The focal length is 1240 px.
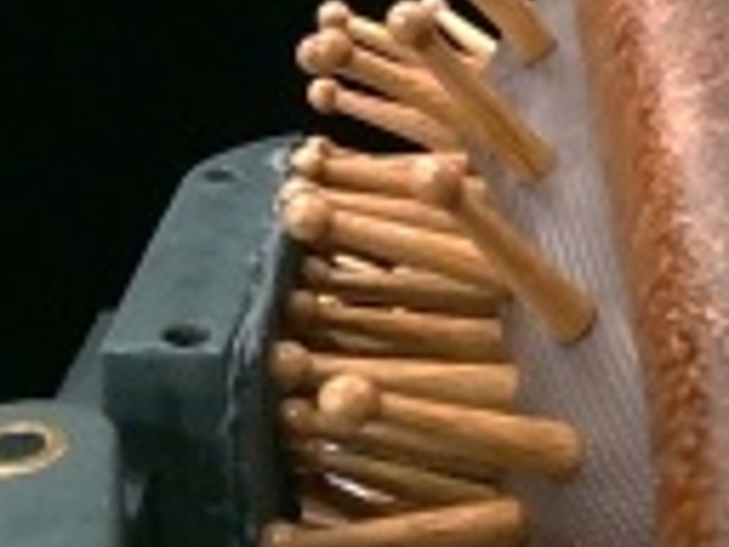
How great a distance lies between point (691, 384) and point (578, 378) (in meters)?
0.02

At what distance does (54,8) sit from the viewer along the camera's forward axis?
4.631ft

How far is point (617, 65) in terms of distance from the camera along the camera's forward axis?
0.09 meters

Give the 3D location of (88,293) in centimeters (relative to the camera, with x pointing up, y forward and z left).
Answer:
(-1.9, 147.5, 31.9)

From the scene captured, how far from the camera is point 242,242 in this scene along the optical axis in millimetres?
95

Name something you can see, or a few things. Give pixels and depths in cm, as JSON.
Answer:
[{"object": "hairbrush", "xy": [680, 390], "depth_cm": 7.2}]

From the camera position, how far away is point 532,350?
3.64 inches

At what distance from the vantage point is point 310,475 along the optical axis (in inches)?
3.69

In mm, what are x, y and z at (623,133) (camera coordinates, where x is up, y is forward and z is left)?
(10, 83, -18)

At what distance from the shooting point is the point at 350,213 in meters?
0.11

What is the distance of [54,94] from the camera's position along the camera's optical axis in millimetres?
1424

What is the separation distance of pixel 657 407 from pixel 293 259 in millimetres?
38

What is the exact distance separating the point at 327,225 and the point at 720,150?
0.04m

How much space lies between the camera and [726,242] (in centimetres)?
7.3
